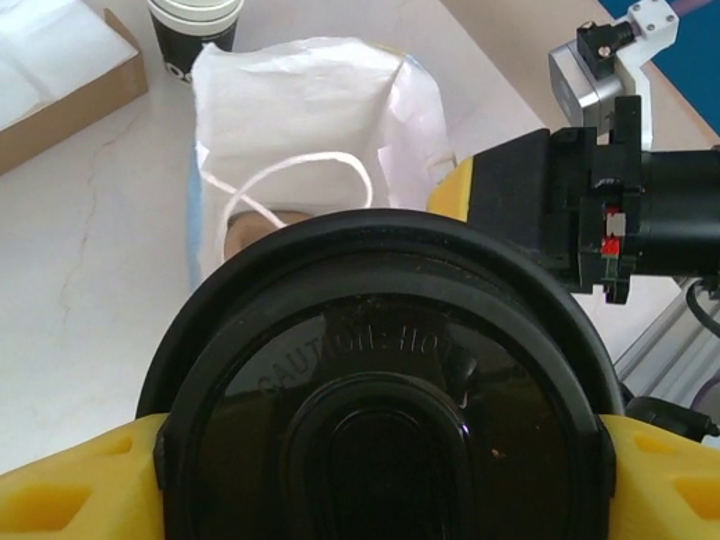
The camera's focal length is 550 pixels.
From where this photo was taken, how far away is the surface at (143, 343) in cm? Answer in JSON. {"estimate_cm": 46.6}
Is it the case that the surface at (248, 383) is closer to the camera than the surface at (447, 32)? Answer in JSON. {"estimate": true}
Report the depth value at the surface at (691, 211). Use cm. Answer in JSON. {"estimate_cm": 21.1}
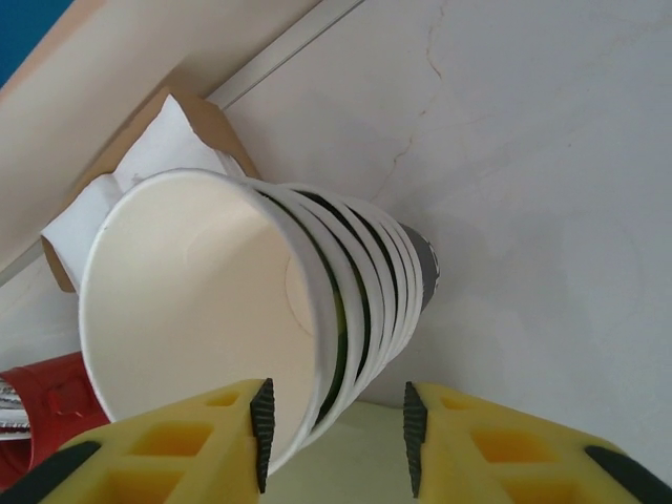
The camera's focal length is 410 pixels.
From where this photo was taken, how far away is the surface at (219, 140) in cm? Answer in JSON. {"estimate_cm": 33.3}
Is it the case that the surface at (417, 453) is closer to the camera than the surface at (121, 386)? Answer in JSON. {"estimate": true}
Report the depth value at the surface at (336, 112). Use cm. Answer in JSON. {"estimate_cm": 31.7}
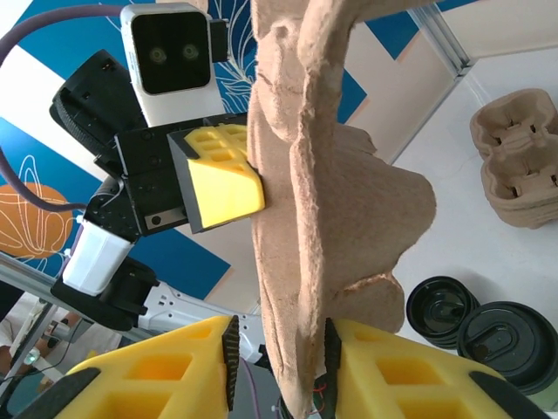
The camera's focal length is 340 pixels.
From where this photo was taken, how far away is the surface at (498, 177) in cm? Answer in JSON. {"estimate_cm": 47.6}
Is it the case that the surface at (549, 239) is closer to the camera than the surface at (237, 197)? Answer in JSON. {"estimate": false}
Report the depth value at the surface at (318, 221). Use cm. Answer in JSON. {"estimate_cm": 7.0}
